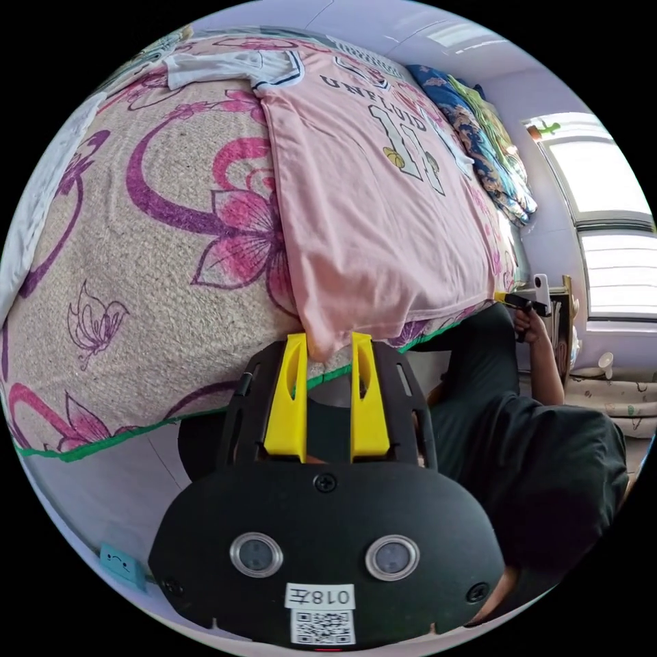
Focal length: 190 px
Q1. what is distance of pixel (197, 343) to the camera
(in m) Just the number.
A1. 0.135

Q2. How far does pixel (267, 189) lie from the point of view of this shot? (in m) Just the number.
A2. 0.155

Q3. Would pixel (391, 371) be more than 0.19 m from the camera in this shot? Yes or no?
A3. no

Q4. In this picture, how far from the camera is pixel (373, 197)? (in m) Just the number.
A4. 0.217

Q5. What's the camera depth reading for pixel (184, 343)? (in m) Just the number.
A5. 0.129

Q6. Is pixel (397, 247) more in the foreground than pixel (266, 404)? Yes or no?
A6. no

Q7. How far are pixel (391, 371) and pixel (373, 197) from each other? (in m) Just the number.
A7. 0.239

